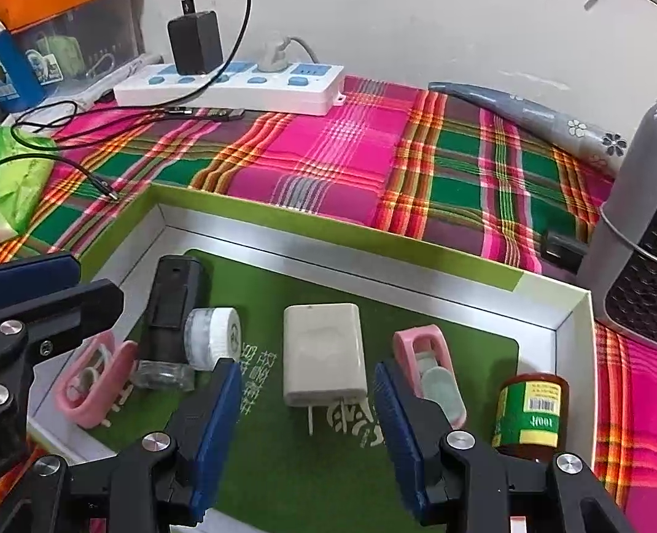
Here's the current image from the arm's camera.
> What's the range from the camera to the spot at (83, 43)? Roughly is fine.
Around 15 inches.
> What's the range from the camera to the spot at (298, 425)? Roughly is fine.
Around 6 inches.
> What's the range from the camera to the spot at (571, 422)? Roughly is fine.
Around 5 inches.
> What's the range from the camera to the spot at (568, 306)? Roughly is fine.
Around 6 inches.
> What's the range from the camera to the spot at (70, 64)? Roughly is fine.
Around 16 inches.
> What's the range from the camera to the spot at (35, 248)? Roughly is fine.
Around 8 inches.
